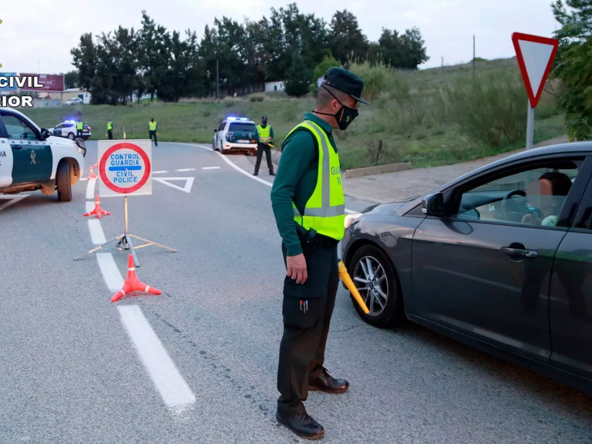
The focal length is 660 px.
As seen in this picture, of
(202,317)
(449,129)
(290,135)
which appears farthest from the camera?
(449,129)

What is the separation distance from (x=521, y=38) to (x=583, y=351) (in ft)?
14.3

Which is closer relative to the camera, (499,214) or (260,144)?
(499,214)

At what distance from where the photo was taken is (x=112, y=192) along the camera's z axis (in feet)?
26.1

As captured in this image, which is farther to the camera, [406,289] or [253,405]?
[406,289]

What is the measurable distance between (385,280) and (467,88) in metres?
17.4

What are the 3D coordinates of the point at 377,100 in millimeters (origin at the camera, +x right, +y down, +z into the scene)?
(4297, -6378, 34568)

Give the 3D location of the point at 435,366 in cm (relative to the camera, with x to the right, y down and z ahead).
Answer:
(98, 101, 460)

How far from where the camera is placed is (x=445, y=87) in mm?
26574

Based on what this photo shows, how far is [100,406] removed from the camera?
3.94m

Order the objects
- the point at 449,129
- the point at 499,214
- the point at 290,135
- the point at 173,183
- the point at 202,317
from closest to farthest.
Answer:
the point at 290,135 < the point at 499,214 < the point at 202,317 < the point at 173,183 < the point at 449,129

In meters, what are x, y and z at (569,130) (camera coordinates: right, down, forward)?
(5.76, -1.94, 13.79)

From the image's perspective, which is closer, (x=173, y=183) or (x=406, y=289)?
(x=406, y=289)

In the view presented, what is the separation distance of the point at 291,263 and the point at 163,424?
47.6 inches

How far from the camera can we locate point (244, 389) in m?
4.19

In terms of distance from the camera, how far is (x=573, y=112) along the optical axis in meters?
13.9

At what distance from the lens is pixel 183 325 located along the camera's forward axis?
544 cm

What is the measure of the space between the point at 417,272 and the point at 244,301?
201 centimetres

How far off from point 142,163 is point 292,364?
16.6 ft

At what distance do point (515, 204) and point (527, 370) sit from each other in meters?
1.17

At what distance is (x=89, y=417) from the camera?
3.80 metres

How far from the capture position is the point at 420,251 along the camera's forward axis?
185 inches

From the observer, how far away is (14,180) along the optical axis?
11444 mm
